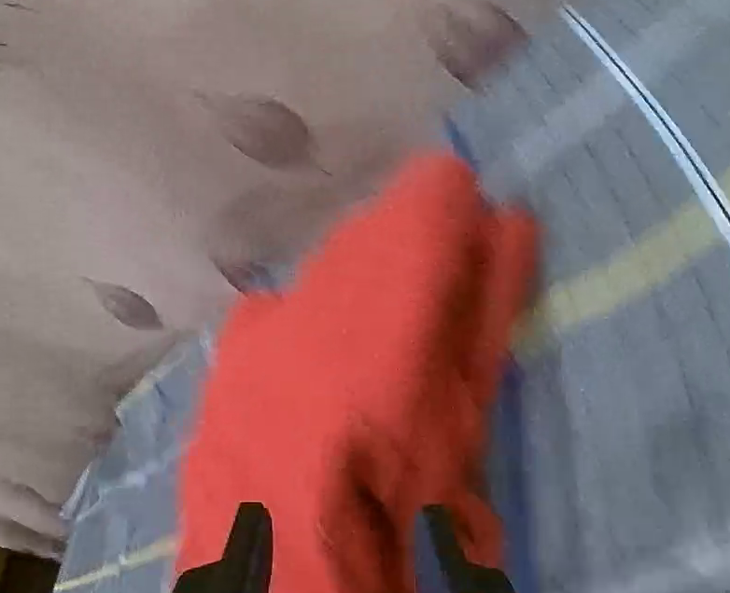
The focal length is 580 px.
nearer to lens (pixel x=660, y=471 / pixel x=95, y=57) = Pixel x=660, y=471
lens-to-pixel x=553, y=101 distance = 29.0 cm
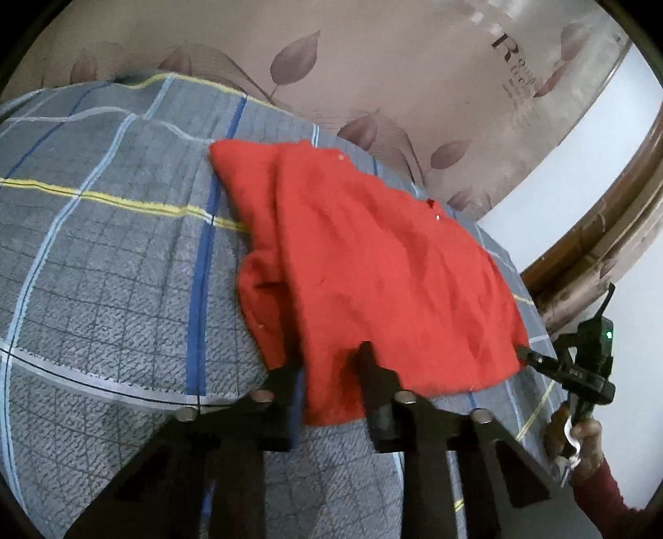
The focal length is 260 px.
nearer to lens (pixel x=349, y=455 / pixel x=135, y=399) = Pixel x=135, y=399
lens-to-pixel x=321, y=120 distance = 32.0 cm
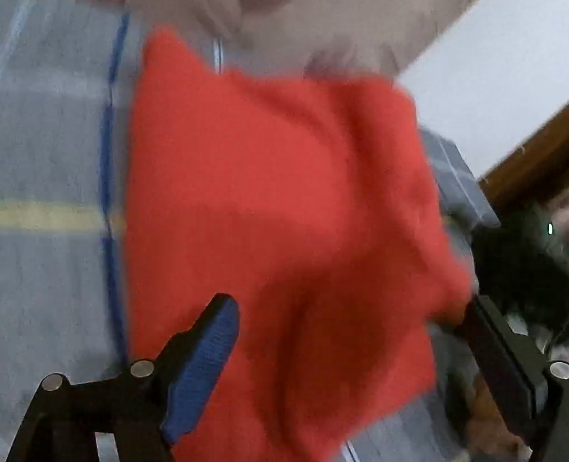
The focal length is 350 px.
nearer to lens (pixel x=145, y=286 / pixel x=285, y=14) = Pixel x=145, y=286
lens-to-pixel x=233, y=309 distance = 11.6 cm
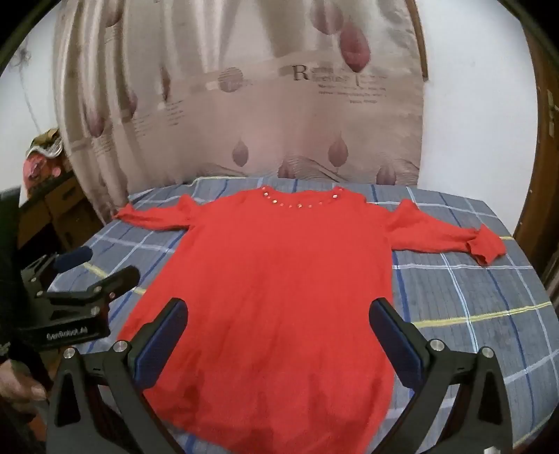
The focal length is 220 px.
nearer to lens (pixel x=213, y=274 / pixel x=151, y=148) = Pixel x=213, y=274
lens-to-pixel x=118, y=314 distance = 25.9 cm
